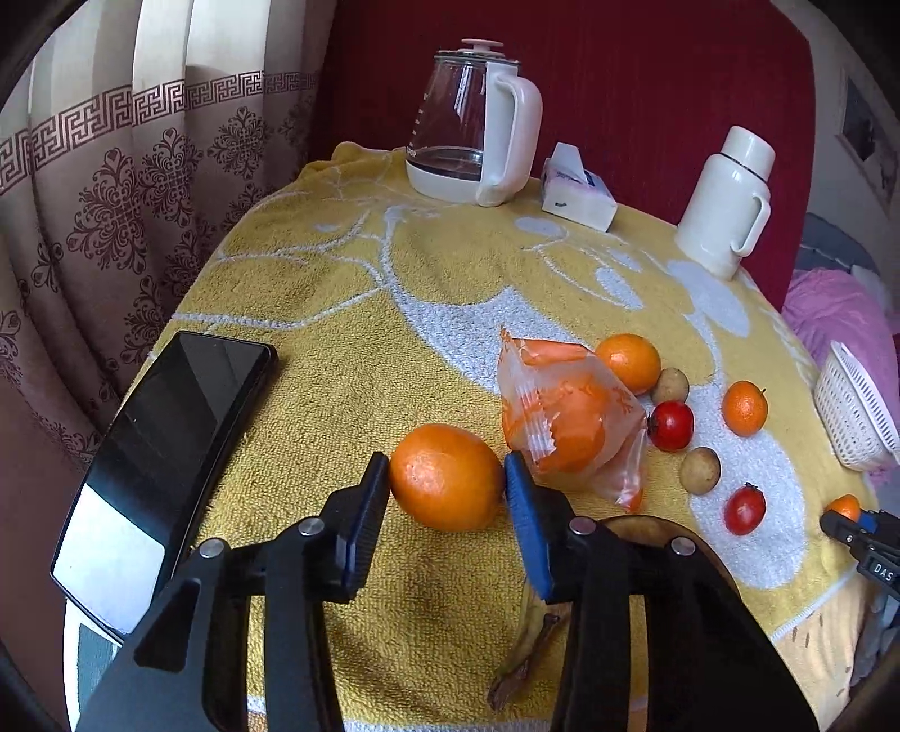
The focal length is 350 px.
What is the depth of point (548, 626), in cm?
9.3
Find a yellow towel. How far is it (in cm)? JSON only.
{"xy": [360, 270], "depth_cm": 23.4}
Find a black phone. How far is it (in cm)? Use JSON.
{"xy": [163, 468], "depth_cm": 10.6}
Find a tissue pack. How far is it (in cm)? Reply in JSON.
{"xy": [577, 191], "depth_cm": 35.9}
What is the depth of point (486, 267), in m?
0.26
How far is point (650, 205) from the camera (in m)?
0.81
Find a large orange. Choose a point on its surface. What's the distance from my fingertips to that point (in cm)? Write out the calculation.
Where the fingertips would meet: pixel (445, 461), depth ≈ 13.1 cm
Large orange: pixel (448, 477), depth ≈ 10.4 cm
Forward = object depth - fingertip depth = 10.4 - 13.1 = -2.7 cm
Right of the fingertips ≈ 0.1 cm
Down from the fingertips ≈ -0.2 cm
Total distance = √(forward² + right² + down²) = √((-2.7)² + 0.1² + (-0.2)²) = 2.7 cm
